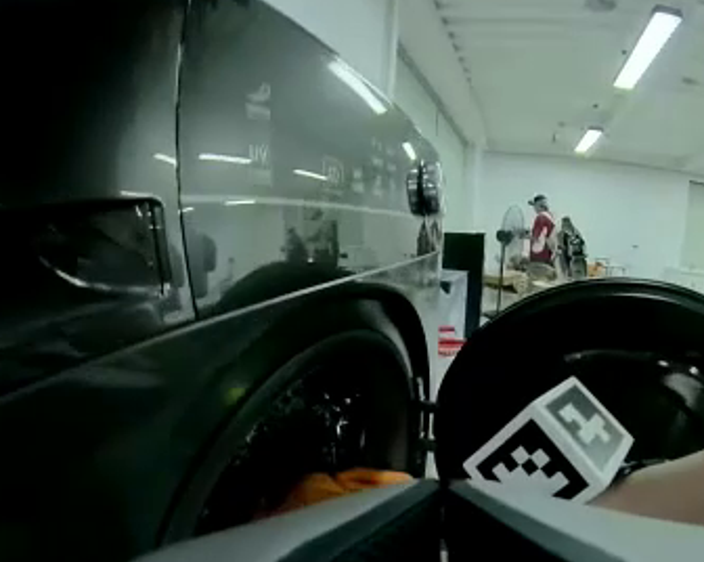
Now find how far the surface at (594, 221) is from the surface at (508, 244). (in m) Around 2.11 m
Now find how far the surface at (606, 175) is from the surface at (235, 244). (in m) Around 6.07 m
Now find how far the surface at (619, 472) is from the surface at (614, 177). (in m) Around 6.02 m
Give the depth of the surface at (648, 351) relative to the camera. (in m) Around 0.21 m
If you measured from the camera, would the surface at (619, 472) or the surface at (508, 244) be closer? The surface at (619, 472)
